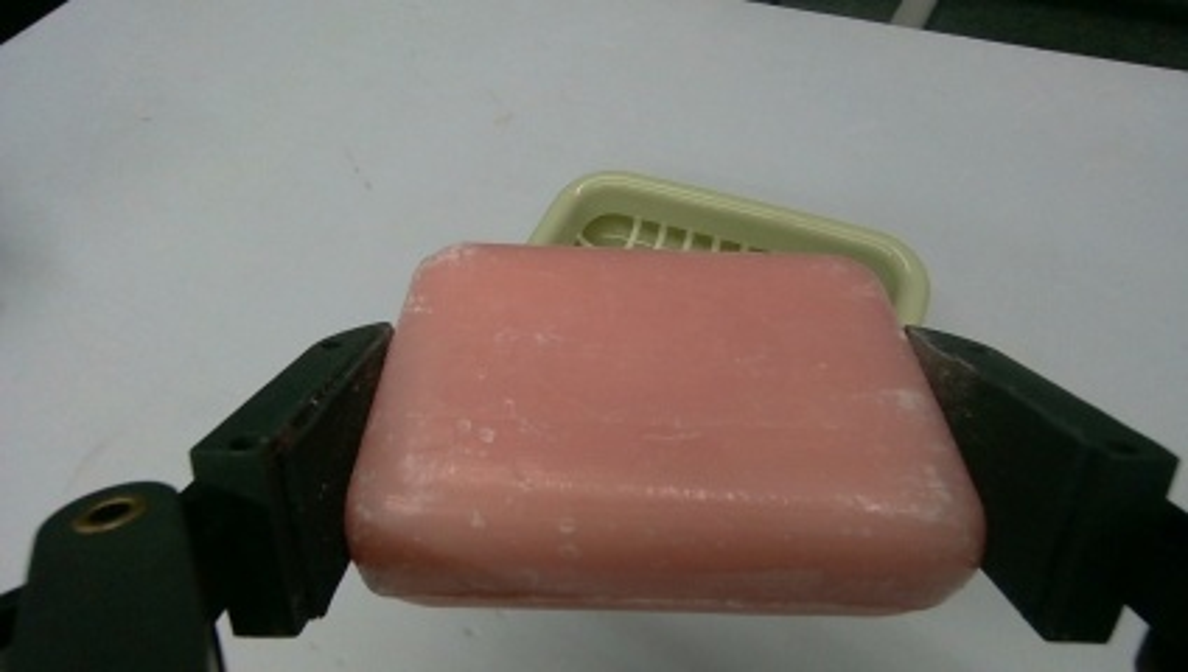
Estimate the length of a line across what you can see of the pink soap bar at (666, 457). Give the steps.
True span ≈ 5.0 cm
Edge pixels: (663, 609), (671, 254)
Span in the image = √((671 − 663)² + (609 − 254)²) = 355 px
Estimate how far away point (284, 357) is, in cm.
23.3
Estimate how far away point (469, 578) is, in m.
0.068
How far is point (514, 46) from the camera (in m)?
0.323
